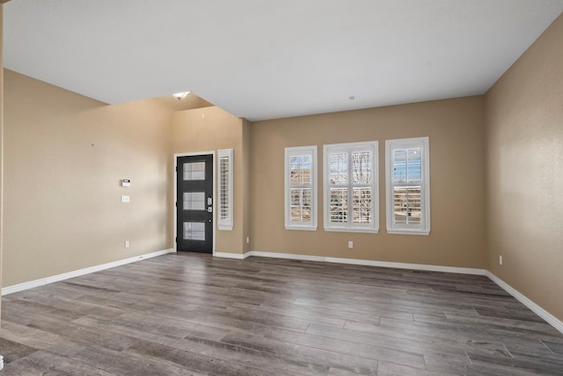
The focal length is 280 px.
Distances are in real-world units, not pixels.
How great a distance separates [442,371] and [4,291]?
194 inches

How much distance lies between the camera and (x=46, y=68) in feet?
12.0

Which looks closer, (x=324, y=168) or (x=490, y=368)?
(x=490, y=368)

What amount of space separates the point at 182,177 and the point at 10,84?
131 inches

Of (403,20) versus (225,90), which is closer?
(403,20)

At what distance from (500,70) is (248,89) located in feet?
11.4

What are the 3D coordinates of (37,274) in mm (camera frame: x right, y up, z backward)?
(-3495, -1240, -3903)

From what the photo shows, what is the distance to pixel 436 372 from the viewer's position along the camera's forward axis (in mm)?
2002

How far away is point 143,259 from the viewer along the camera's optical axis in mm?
5637

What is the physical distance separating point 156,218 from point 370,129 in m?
4.80

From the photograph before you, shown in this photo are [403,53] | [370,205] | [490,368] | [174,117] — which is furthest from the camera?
[174,117]

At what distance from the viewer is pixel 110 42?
3.07 metres

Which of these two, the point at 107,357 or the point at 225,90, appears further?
the point at 225,90

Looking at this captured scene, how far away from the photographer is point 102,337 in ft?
8.04

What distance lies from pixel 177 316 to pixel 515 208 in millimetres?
4263

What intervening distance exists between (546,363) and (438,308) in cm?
110

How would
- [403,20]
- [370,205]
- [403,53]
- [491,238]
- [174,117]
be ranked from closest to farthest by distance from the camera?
[403,20] → [403,53] → [491,238] → [370,205] → [174,117]

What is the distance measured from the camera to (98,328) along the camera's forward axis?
264 cm

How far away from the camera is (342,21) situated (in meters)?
2.78

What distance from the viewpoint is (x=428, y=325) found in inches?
109

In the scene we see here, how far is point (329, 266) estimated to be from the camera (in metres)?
5.13

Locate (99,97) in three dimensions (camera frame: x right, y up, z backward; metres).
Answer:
(-3.09, 1.53, -4.73)

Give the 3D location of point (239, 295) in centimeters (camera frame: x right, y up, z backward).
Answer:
(-55, -139, -361)
